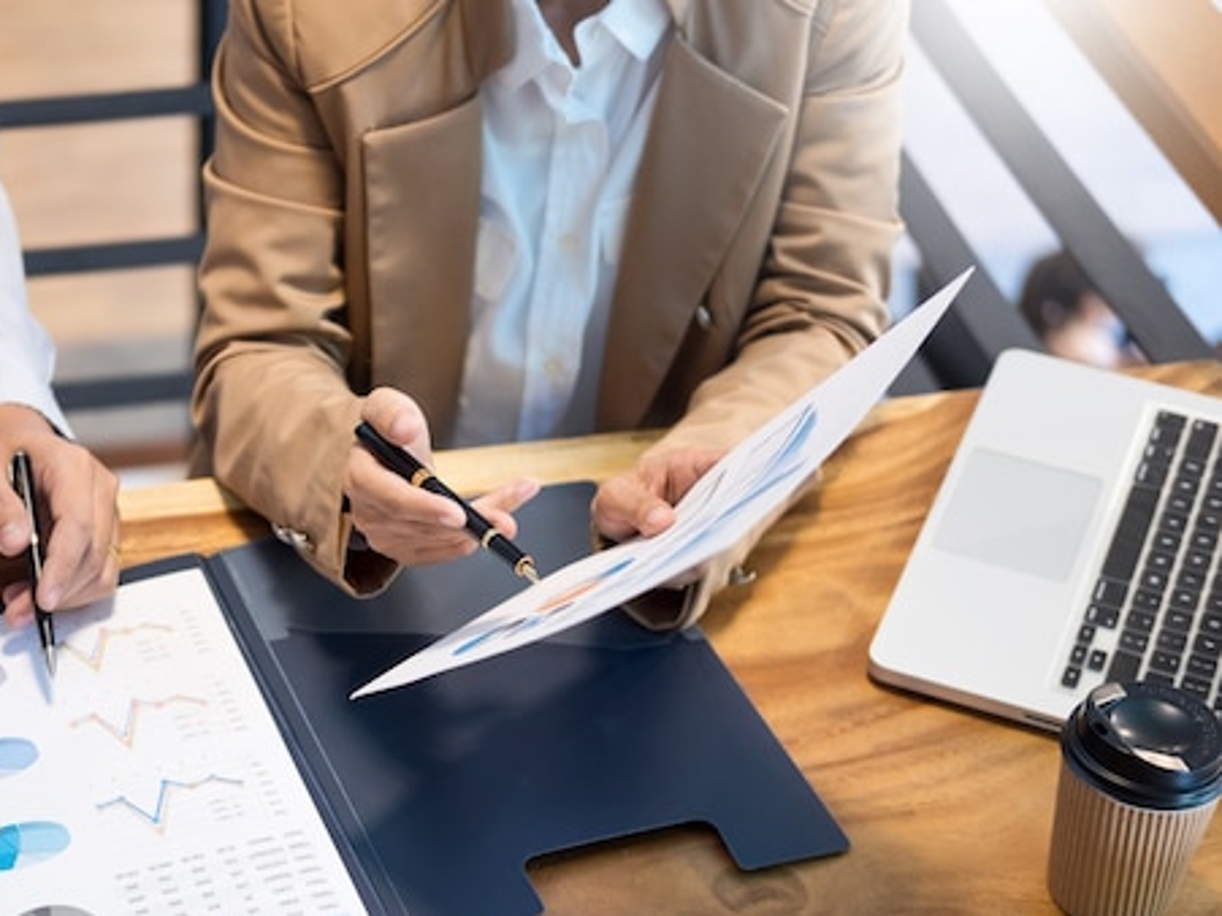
Q: Please tell me the depth of the black pen at (36,556) as seen from the camera. Measure in feet.
A: 4.7 feet
Q: Please tell me the depth of the white document at (694,513) as seen from the camera. Measure in feet.
A: 4.5 feet
Q: Please tell me the depth of the clipboard as seen from the camera. Measure in feet.
A: 4.5 feet
Q: Please tell me the depth of the spot at (123,687) as seen from the camera. Measure in feet.
A: 4.6 feet
Q: Please tell me the depth of the navy blue folder at (443,752) as seen from the camera. Measure in feet.
A: 4.6 feet
Q: Please tell me the depth of the spot at (611,836) as seen from the camera. Measure in feet.
A: 4.4 feet
Q: Need depth of the spot at (518,250) from the camera. Measure in feet.
A: 5.5 feet
Q: Where along the depth axis is the spot at (1177,117), counting from the camera, in feet?
A: 5.3 feet
